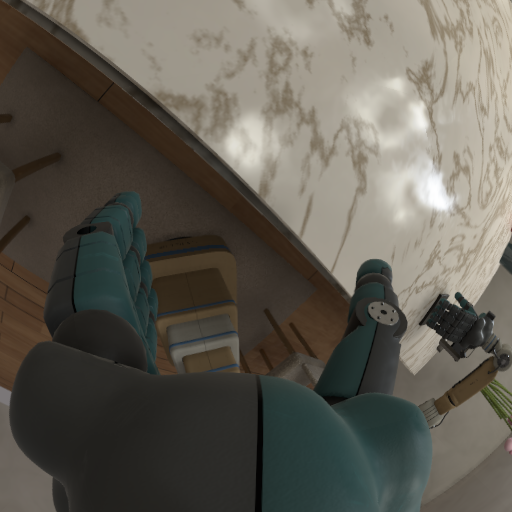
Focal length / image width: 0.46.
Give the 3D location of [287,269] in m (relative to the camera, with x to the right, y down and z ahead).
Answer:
(0.212, 0.091, 1.582)

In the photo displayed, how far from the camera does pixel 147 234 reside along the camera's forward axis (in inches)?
43.01

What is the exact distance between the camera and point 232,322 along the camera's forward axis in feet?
3.101

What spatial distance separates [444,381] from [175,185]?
383.0 cm

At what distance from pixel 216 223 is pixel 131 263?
1113mm

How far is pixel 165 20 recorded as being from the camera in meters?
0.106

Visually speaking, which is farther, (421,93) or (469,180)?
(469,180)

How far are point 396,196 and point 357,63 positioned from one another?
19.5cm

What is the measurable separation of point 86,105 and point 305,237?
106.3 cm

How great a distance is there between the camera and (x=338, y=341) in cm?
254.5

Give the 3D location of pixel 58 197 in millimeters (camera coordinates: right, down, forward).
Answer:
(-918, -272, 806)

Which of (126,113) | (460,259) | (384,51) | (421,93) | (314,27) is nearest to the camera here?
(314,27)

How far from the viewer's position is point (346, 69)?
0.176m

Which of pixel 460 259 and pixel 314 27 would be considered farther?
pixel 460 259

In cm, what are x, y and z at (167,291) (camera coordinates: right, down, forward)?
(-37.1, 14.9, 93.7)

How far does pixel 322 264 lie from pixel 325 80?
0.242m

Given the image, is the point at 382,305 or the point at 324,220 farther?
the point at 324,220

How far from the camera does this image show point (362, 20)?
14.5cm

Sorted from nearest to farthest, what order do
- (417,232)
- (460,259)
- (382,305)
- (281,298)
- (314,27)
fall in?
1. (382,305)
2. (314,27)
3. (417,232)
4. (460,259)
5. (281,298)

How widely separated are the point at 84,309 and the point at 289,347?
149.1 cm

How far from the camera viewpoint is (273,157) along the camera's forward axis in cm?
20.4

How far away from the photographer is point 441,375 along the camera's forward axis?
7.508 ft

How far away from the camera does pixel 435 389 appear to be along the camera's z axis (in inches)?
88.32
